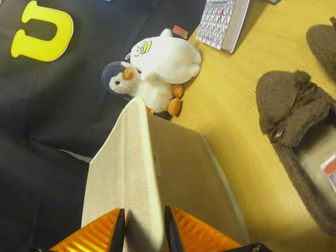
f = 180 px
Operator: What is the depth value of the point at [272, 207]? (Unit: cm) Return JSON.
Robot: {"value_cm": 21}
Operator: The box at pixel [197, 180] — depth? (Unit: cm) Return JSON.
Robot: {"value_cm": 24}
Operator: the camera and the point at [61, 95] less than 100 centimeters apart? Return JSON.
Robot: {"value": true}
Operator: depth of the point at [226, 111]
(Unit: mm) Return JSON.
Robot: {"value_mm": 356}
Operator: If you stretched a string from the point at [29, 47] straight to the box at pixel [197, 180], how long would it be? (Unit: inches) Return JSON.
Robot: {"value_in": 32}
